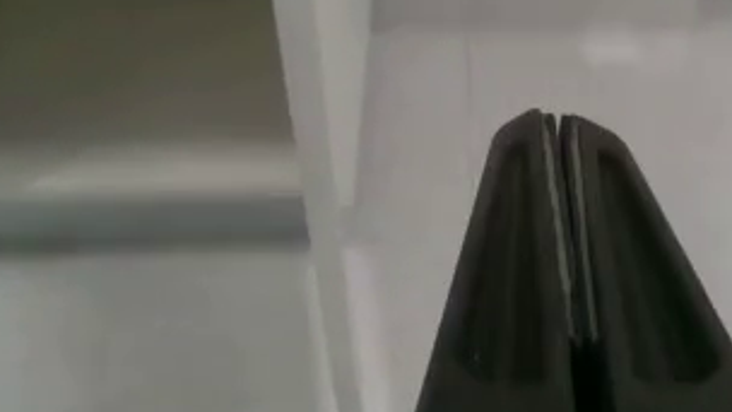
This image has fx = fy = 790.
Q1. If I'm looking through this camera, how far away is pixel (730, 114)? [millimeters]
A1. ~1250 mm.

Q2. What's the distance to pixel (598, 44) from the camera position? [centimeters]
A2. ~141.2 cm.

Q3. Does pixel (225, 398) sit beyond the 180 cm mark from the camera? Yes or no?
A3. No.

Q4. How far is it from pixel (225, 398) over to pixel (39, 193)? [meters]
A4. ~0.307 m.

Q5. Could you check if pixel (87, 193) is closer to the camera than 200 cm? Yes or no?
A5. Yes.

